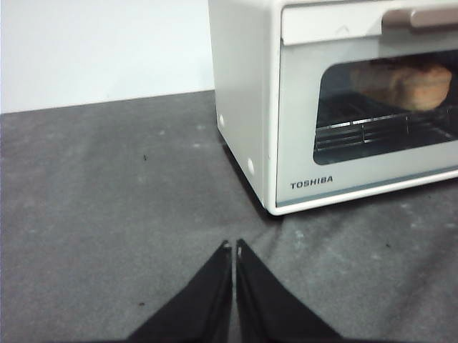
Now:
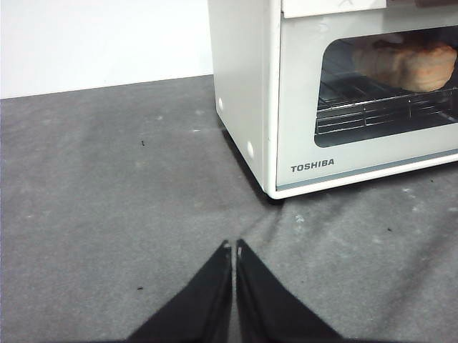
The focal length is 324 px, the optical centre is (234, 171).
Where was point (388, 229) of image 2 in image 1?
[387, 245]
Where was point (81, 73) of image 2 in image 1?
[85, 88]
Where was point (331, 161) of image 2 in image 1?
[330, 178]
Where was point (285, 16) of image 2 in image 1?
[285, 43]
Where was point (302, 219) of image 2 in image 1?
[301, 235]
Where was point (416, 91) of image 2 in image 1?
[412, 109]
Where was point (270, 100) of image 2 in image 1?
[270, 119]
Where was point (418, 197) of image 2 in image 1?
[416, 213]
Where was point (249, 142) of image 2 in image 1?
[249, 159]
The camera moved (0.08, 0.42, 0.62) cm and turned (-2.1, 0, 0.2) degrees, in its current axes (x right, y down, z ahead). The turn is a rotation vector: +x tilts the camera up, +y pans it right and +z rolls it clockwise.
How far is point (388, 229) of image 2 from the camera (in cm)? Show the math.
Same point in image 1: (387, 245)
Lens distortion: small
Without the rotation = (387, 245) rotated by (2.1, 0, -0.2) degrees = (386, 232)
Parallax in y = 232 - 229 = 3 px, too small to triangulate
Estimated depth ≈ 29.1 cm
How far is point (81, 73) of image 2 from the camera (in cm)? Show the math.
Same point in image 1: (85, 88)
Lens distortion: small
Without the rotation = (85, 88) rotated by (2.1, 0, -0.2) degrees = (83, 76)
Parallax in y = 76 - 73 = 3 px, too small to triangulate
Estimated depth ≈ 62.6 cm
